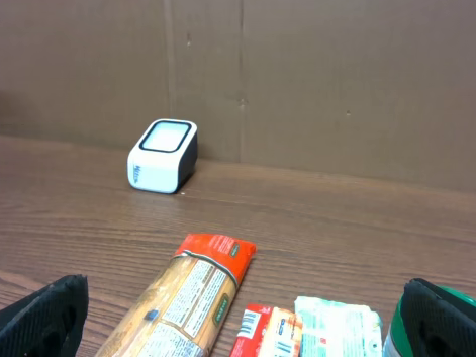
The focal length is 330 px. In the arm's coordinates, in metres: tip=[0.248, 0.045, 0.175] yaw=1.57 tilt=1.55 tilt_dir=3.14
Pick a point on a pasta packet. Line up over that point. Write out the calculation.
Pasta packet: pixel (183, 306)
Spot straight below the gripper: below the picture
Error right in the picture ≈ -0.050 m
Error up in the picture ≈ 0.131 m
Picture right, in the arm's axes = (cos(yaw), sin(yaw)) = (cos(1.57), sin(1.57)) = (0.001, 1.000)
Picture up, in the arm's axes = (-sin(yaw), cos(yaw)) = (-1.000, 0.001)
Move = error right * picture right + error up * picture up = -0.050 * (0.001, 1.000) + 0.131 * (-1.000, 0.001) = (-0.131, -0.050) m
Target = tip + move = (0.248, 0.045) + (-0.131, -0.050) = (0.117, -0.005) m
Distance to move = sqrt((-0.131)^2 + (-0.050)^2) = 0.140 m
Lined up before the move (within 0.02 m)? 0.140 >= 0.02, so no
